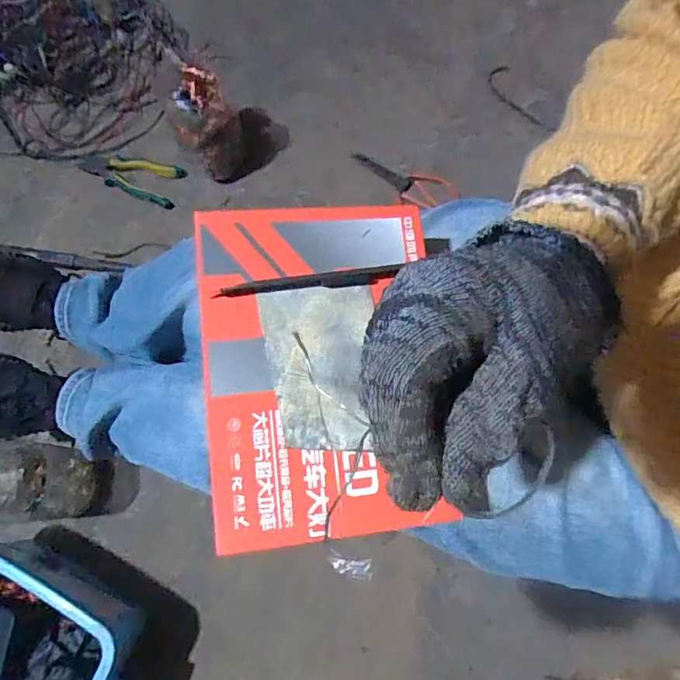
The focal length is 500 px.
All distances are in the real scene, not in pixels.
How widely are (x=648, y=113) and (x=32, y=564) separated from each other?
0.779 m

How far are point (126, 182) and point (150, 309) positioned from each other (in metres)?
0.437

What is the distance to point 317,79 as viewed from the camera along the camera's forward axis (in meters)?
0.853

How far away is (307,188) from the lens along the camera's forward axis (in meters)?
0.822

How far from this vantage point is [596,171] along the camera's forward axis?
232 millimetres

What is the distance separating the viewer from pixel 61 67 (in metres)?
0.838

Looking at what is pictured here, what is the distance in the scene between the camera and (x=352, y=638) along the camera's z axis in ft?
2.356

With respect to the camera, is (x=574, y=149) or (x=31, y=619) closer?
(x=574, y=149)

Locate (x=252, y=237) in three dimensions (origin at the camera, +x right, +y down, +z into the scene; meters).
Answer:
(-0.056, -0.066, 0.319)

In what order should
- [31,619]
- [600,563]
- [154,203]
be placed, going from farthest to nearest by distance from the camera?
[154,203], [31,619], [600,563]

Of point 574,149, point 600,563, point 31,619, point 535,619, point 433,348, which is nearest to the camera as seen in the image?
point 433,348

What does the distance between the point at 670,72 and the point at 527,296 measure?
184 mm

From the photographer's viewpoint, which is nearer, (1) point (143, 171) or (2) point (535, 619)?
(2) point (535, 619)

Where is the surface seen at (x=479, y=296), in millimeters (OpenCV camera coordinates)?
(49, -15, 175)

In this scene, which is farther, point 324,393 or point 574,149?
point 324,393

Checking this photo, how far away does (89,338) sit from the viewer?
1.998 ft

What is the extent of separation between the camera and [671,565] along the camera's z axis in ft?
1.198

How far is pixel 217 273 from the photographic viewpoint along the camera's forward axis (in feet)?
1.023

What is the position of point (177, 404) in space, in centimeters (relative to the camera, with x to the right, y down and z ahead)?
(-13.3, 5.3, 40.6)

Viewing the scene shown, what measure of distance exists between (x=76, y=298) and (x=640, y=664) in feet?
2.877

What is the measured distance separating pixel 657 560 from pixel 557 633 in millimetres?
422

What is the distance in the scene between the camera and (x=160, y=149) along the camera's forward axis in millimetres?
826

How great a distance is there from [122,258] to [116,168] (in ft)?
0.516
